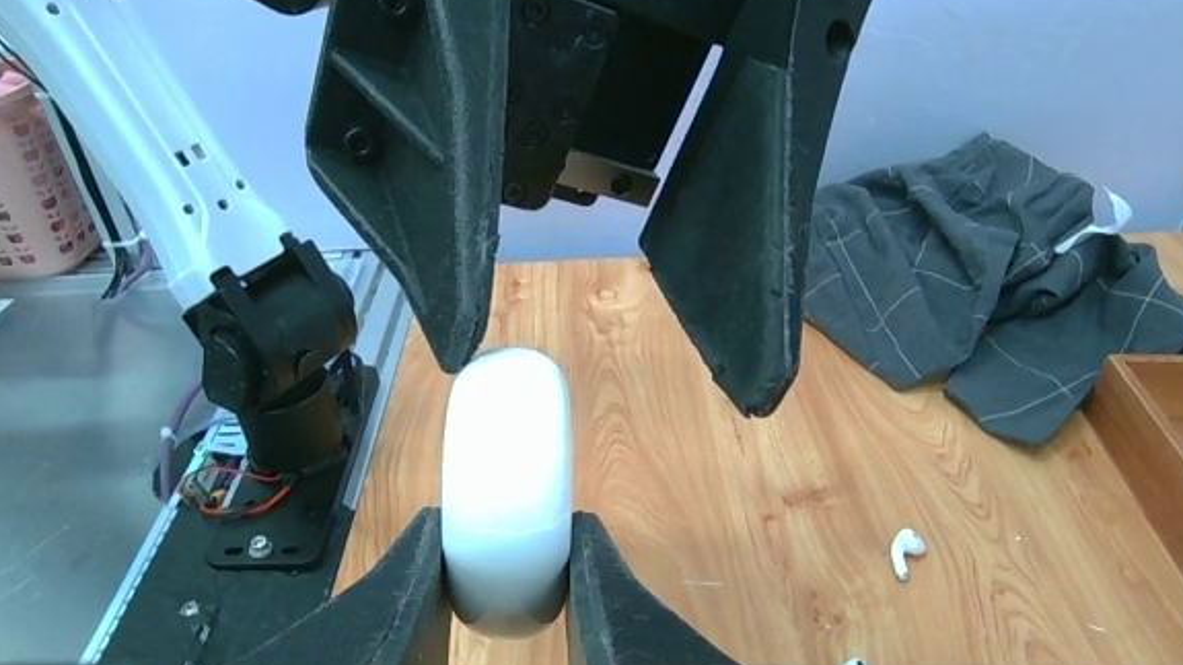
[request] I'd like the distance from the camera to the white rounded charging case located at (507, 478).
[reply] Its depth is about 11.6 centimetres.
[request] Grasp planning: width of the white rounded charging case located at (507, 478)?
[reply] Around 1.9 centimetres, I'd say.
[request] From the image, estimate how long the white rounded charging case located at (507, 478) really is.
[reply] 4.5 centimetres.
